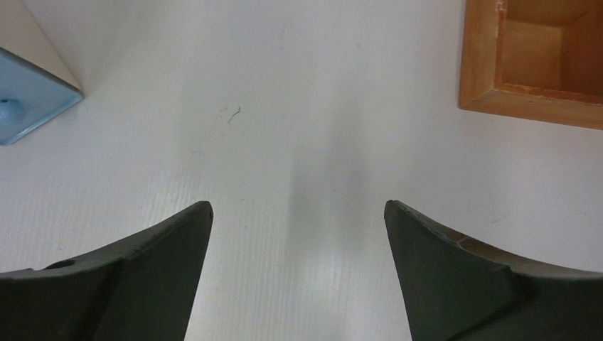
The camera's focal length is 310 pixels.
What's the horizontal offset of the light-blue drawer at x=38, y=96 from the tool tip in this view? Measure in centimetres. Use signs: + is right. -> -19.2
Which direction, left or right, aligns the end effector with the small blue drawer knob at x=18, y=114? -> left
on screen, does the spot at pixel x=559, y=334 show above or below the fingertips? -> below
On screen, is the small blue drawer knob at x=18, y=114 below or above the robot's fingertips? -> above
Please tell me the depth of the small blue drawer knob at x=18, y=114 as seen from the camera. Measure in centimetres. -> 22.4
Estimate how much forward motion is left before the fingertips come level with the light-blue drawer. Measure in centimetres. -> 10.5
